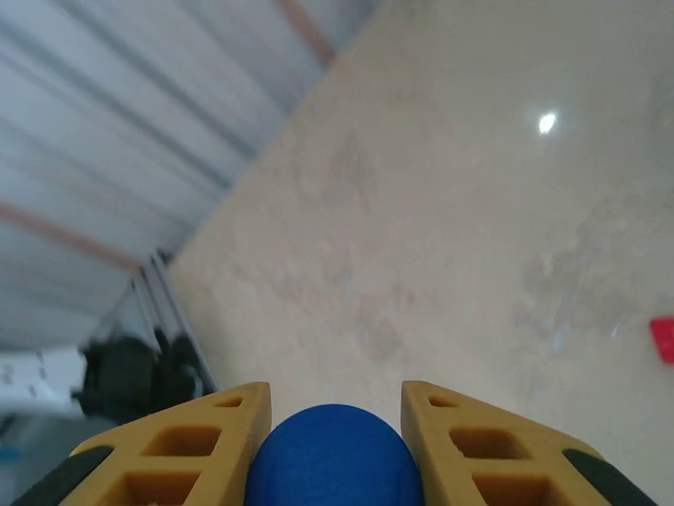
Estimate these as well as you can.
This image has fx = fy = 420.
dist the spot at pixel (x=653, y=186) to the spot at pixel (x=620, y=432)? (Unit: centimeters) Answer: It comes to 20.2 cm.
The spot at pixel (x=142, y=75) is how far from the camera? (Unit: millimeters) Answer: The camera is 614 mm from the spot at pixel (x=142, y=75).
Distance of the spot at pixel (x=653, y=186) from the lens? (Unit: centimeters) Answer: Roughly 34.6 cm.
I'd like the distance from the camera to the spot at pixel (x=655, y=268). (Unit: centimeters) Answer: It's roughly 32.2 cm from the lens.
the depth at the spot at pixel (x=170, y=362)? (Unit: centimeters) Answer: Roughly 52.3 cm.
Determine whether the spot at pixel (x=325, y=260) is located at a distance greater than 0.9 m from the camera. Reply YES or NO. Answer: NO.
